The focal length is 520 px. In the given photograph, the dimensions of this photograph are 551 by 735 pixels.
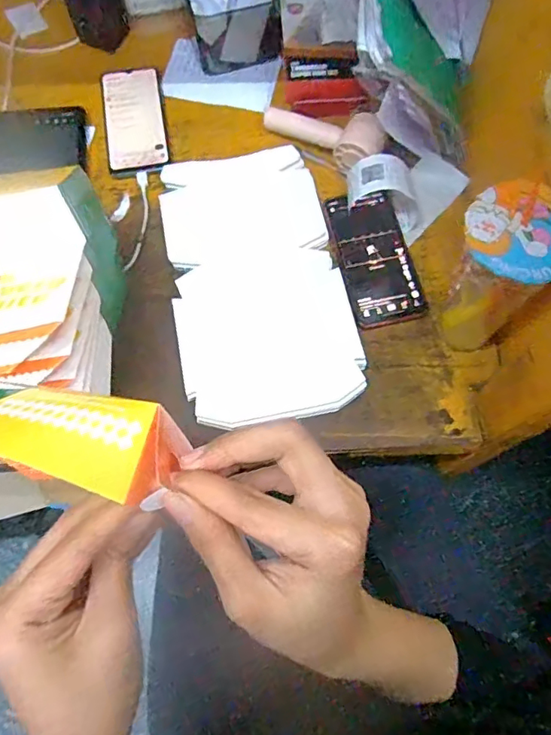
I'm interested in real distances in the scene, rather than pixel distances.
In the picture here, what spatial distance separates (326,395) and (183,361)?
0.149 m

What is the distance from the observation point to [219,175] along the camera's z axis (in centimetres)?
61.4

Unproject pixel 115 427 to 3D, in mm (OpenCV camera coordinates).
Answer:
(-73, 27, 242)

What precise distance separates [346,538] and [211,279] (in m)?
0.404

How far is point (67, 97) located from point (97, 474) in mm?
604

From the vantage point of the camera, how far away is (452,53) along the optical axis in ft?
2.002

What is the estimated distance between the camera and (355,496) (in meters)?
0.239

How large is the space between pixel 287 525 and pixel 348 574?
0.034 metres

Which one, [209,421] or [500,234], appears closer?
[500,234]

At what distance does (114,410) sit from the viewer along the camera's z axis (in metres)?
0.249

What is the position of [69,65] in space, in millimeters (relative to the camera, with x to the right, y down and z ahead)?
(-267, -391, 676)

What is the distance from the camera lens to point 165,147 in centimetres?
63.4

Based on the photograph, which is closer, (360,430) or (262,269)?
(360,430)

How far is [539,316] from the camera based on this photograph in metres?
0.474

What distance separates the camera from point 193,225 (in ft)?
1.952

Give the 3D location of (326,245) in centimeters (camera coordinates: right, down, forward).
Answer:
(5.7, -13.7, 57.9)

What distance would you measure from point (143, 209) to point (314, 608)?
50.6 centimetres

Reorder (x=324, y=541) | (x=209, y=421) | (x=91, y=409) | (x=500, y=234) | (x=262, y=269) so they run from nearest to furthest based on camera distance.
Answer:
(x=324, y=541) < (x=91, y=409) < (x=500, y=234) < (x=209, y=421) < (x=262, y=269)

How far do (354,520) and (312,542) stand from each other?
0.022 metres

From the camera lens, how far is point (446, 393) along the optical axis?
53.1cm

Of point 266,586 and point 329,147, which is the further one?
point 329,147

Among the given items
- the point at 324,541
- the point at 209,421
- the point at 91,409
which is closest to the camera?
the point at 324,541

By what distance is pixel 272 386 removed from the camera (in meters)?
0.531
